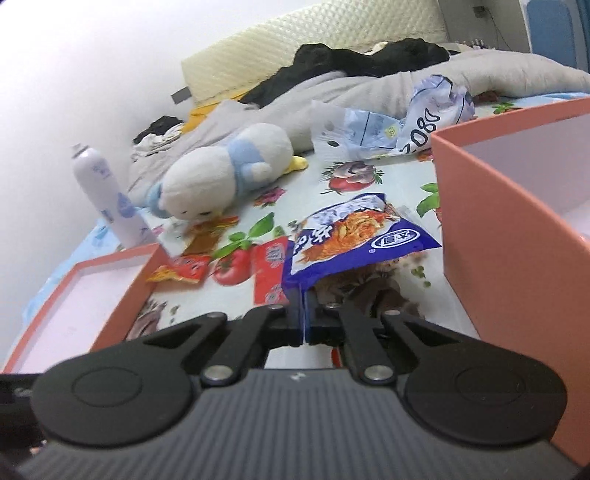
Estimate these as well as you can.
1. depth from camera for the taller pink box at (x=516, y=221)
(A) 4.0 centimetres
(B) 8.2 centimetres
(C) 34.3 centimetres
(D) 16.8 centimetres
(B) 8.2 centimetres
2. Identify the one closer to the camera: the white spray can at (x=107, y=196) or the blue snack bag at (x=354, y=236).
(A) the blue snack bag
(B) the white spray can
(A) the blue snack bag
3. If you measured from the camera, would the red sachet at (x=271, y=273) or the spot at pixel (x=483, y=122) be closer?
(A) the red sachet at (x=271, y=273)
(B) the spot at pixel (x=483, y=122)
(B) the spot at pixel (x=483, y=122)
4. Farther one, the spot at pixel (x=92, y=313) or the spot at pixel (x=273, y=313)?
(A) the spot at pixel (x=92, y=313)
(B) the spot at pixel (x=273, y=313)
(A) the spot at pixel (x=92, y=313)
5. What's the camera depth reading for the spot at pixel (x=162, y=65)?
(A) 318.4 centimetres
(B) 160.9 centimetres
(B) 160.9 centimetres
